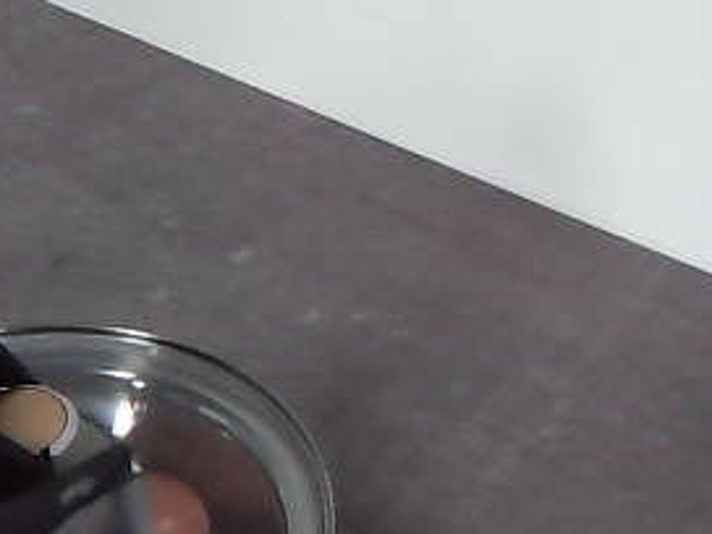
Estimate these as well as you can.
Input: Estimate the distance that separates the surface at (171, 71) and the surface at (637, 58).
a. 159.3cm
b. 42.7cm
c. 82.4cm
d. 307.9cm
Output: b
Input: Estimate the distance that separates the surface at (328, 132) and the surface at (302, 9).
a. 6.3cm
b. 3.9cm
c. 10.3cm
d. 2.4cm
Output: c
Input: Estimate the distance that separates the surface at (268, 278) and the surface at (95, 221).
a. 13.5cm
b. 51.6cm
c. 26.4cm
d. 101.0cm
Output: a
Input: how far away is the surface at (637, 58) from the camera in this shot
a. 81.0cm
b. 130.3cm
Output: a
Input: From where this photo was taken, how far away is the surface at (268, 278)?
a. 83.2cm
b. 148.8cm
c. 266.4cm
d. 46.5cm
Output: a
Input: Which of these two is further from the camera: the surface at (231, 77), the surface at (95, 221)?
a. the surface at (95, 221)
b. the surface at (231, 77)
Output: b
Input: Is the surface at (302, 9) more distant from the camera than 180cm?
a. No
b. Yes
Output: a
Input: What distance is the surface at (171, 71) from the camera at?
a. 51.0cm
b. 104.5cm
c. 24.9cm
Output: b
